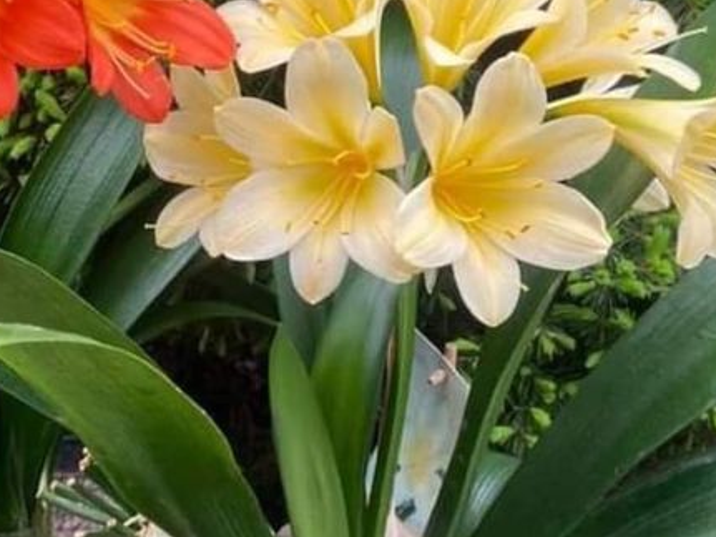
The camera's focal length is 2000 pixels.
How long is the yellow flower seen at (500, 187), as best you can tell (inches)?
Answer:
3.7
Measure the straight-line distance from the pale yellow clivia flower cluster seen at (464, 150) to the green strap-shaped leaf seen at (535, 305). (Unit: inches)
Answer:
4.7
